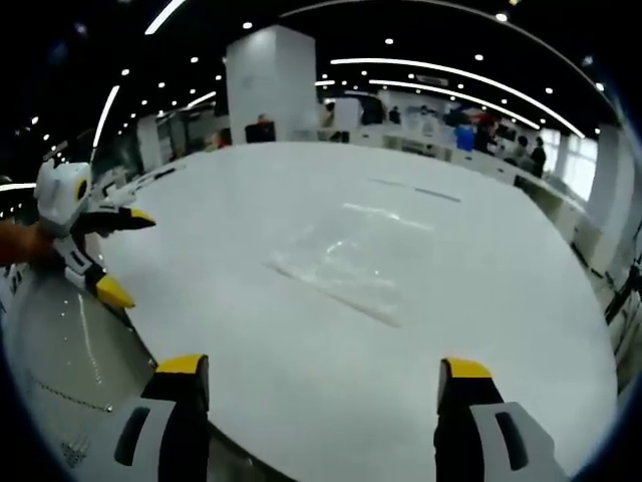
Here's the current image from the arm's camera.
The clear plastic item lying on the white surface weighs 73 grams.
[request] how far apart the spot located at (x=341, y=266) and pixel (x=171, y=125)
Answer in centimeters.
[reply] 515 cm
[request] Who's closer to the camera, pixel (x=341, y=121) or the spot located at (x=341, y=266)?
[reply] the spot located at (x=341, y=266)
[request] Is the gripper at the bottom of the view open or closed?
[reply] Open
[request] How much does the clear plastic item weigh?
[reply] 73 grams
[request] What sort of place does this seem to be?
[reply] A large indoor office or lab
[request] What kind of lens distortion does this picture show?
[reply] Fisheye, with curved edges
